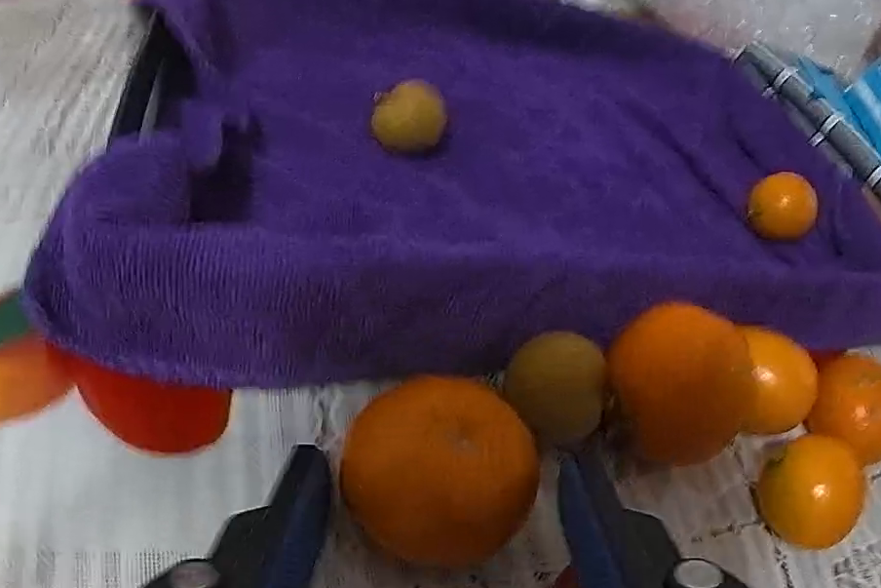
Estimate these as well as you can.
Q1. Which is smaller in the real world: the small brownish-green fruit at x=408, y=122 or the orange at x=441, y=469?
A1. the small brownish-green fruit

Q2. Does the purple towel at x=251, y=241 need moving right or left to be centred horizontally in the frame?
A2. right

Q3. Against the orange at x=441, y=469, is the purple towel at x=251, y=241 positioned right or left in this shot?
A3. left

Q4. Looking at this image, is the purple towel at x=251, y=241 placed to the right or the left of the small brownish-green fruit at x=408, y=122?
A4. left

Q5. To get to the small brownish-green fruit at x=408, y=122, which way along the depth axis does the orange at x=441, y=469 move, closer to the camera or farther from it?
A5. farther

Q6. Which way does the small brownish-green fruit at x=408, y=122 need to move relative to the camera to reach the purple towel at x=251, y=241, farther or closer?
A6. closer

